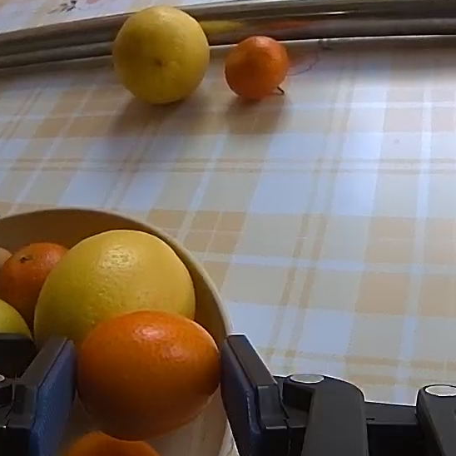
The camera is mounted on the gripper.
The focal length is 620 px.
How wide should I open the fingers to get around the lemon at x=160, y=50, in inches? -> About 2.1 inches.
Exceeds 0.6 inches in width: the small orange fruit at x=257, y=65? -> Yes.
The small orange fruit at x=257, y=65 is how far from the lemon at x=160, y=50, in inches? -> About 2.1 inches.
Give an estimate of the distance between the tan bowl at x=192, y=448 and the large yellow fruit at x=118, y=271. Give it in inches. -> About 2.5 inches.
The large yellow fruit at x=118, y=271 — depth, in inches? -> About 8.1 inches.
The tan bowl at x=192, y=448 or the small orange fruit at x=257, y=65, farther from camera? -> The small orange fruit.
